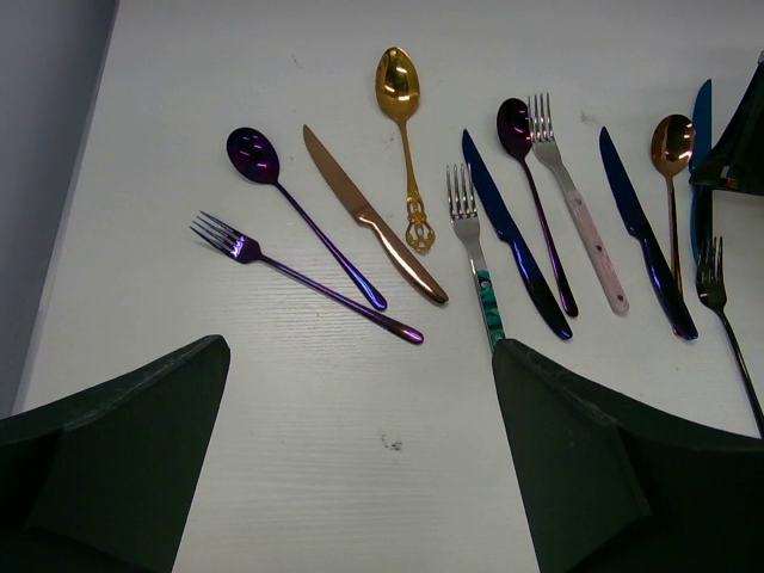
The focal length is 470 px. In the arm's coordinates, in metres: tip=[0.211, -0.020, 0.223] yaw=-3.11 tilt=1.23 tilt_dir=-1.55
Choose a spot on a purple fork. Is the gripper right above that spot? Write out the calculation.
Purple fork: at (306, 277)
Going straight down, the gripper lands at: (364, 415)
Error right in the image ≈ -0.050 m
Error up in the image ≈ 0.112 m
Image right, in the arm's axes = (cos(yaw), sin(yaw)) = (cos(-3.11), sin(-3.11)) = (-1.000, -0.032)
Image up, in the arm's axes = (-sin(yaw), cos(yaw)) = (0.032, -1.000)
Move = error right × image right + error up × image up = -0.050 × (-1.000, -0.032) + 0.112 × (0.032, -1.000) = (0.054, -0.110) m
Goal = tip + move = (0.211, -0.020) + (0.054, -0.110) = (0.265, -0.130) m
Length of the move = √(0.054² + (-0.110)²) = 0.123 m
Lined up (within 0.02 m)? 0.123 ≥ 0.02, so no
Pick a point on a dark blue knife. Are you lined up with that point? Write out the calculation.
Dark blue knife: at (512, 233)
Going straight down, the gripper lands at: (364, 415)
Error right in the image ≈ 0.126 m
Error up in the image ≈ 0.153 m
Image right, in the arm's axes = (cos(yaw), sin(yaw)) = (cos(-3.11), sin(-3.11)) = (-1.000, -0.032)
Image up, in the arm's axes = (-sin(yaw), cos(yaw)) = (0.032, -1.000)
Move = error right × image right + error up × image up = 0.126 × (-1.000, -0.032) + 0.153 × (0.032, -1.000) = (-0.121, -0.157) m
Goal = tip + move = (0.211, -0.020) + (-0.121, -0.157) = (0.090, -0.177) m
Length of the move = √((-0.121)² + (-0.157)²) = 0.198 m
Lined up (within 0.02 m)? 0.198 ≥ 0.02, so no
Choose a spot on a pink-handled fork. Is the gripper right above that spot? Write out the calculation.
Pink-handled fork: at (578, 214)
Going straight down, the gripper lands at: (364, 415)
Error right in the image ≈ 0.184 m
Error up in the image ≈ 0.170 m
Image right, in the arm's axes = (cos(yaw), sin(yaw)) = (cos(-3.11), sin(-3.11)) = (-1.000, -0.032)
Image up, in the arm's axes = (-sin(yaw), cos(yaw)) = (0.032, -1.000)
Move = error right × image right + error up × image up = 0.184 × (-1.000, -0.032) + 0.170 × (0.032, -1.000) = (-0.179, -0.176) m
Goal = tip + move = (0.211, -0.020) + (-0.179, -0.176) = (0.032, -0.196) m
Length of the move = √((-0.179)² + (-0.176)²) = 0.251 m
Lined up (within 0.02 m)? 0.251 ≥ 0.02, so no
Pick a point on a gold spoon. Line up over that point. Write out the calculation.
Gold spoon: at (402, 131)
Going straight down, the gripper lands at: (364, 415)
Error right in the image ≈ 0.032 m
Error up in the image ≈ 0.258 m
Image right, in the arm's axes = (cos(yaw), sin(yaw)) = (cos(-3.11), sin(-3.11)) = (-1.000, -0.032)
Image up, in the arm's axes = (-sin(yaw), cos(yaw)) = (0.032, -1.000)
Move = error right × image right + error up × image up = 0.032 × (-1.000, -0.032) + 0.258 × (0.032, -1.000) = (-0.024, -0.259) m
Goal = tip + move = (0.211, -0.020) + (-0.024, -0.259) = (0.187, -0.279) m
Length of the move = √((-0.024)² + (-0.259)²) = 0.260 m
Lined up to begin with (within 0.02 m)? 0.260 ≥ 0.02, so no
